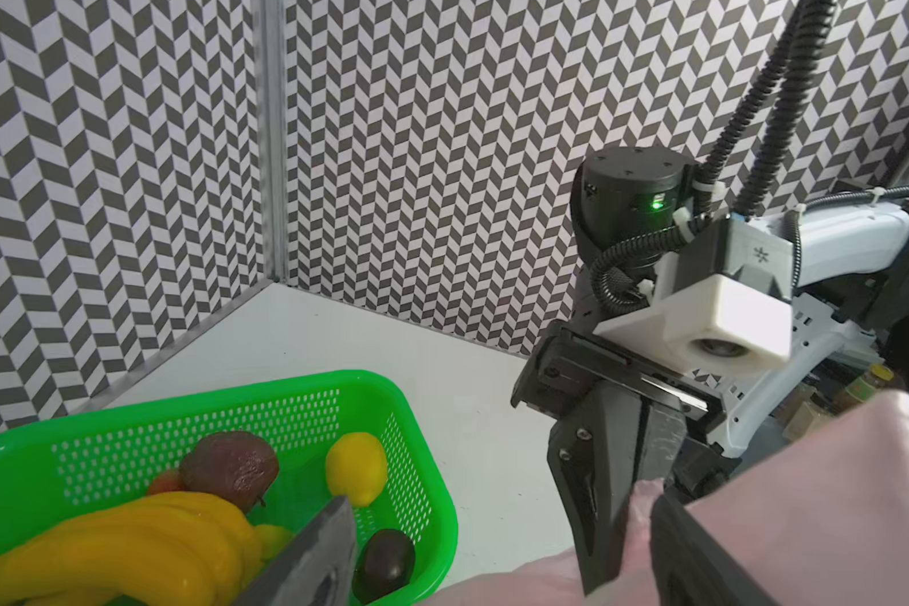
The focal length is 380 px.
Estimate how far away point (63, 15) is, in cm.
36.6
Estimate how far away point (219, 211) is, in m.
0.611
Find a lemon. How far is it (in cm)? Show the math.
Pixel: (356, 456)
Endpoints: (325, 469), (387, 469)
Size in the image = 387 − 325 = 62 px
True size ≈ 6.8 cm
Distance from the camera = focal length × true size / size in the image = 380 × 6.8 / 62 = 41.7 cm
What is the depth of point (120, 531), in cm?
28.0
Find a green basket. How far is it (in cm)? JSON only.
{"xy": [61, 468], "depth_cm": 34.6}
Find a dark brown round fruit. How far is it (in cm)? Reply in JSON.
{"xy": [230, 466], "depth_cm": 37.4}
